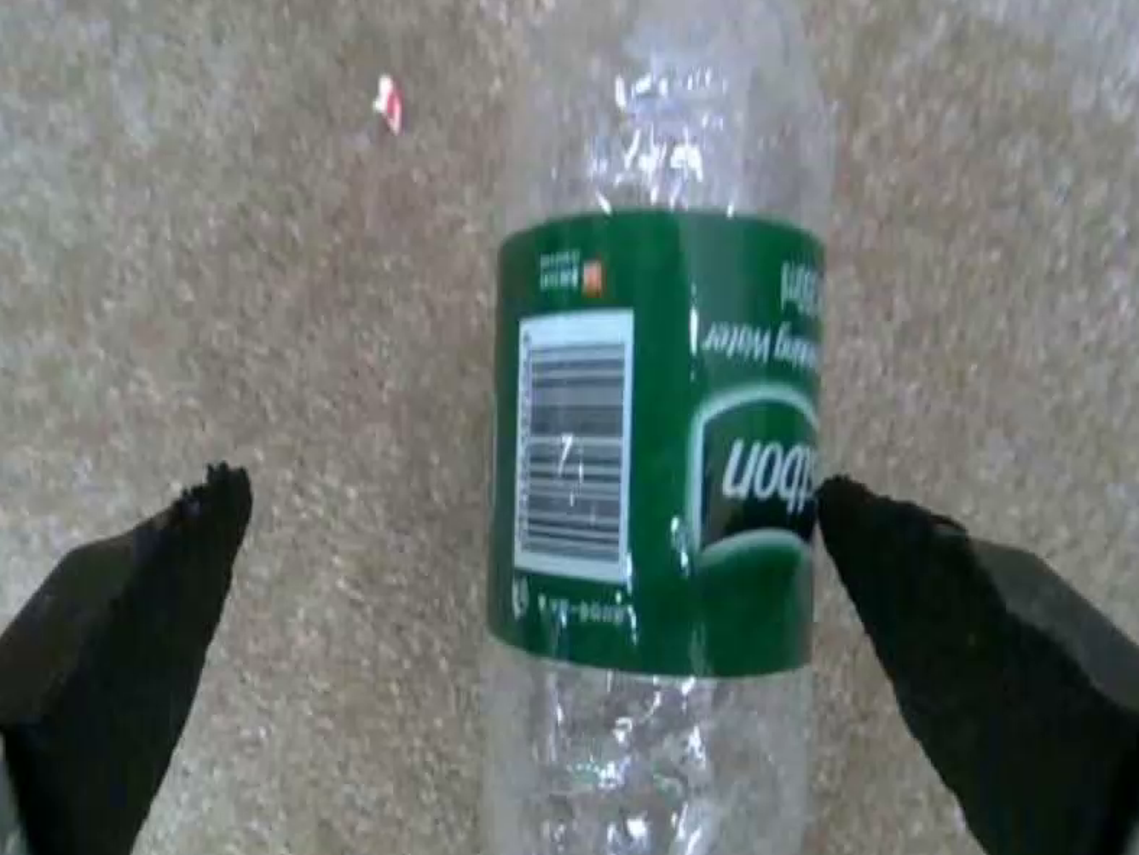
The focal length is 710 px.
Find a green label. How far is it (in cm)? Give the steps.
Position in the image: (661, 333)
Opposite edges: (496, 438), (815, 448)
Size in pixels = √((815 - 496)² + (448 - 438)²) = 319 px
Physical size ≈ 5.3 cm
Distance = focal length · physical size / size in pixels = 710 · 5.3 / 319 = 11.8 cm
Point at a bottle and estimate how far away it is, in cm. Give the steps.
Position in the image: (665, 196)
Opposite edges: (495, 456), (814, 466)
Size in pixels = √((814 - 495)² + (466 - 456)²) = 319 px
Physical size ≈ 5.3 cm
Distance = focal length · physical size / size in pixels = 710 · 5.3 / 319 = 11.8 cm
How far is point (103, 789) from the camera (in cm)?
8.1
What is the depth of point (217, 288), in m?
0.18
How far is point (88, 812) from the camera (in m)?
0.08
